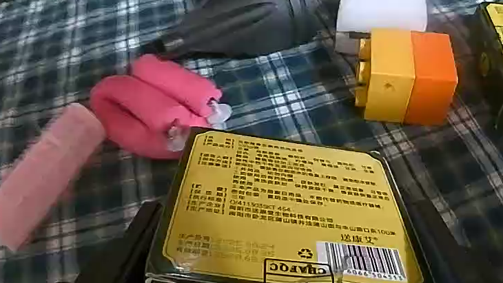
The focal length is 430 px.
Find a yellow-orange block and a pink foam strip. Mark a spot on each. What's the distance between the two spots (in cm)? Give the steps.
Yellow-orange block: pixel (406, 77), depth ≈ 17.6 cm
Pink foam strip: pixel (41, 184), depth ≈ 15.3 cm
Gap in the image plane ≈ 16.0 cm
Depth gap = 17.6 − 15.3 = 2.3 cm
Total distance = √(gap in the image plane² + depth gap²) = √(16.0² + 2.3²) = 16.2 cm
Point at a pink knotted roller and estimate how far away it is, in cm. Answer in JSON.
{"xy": [151, 105], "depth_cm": 17.3}
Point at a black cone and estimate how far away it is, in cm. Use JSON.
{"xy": [248, 18], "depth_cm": 19.4}
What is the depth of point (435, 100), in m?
0.184
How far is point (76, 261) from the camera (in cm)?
15.1
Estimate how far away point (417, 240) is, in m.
0.098
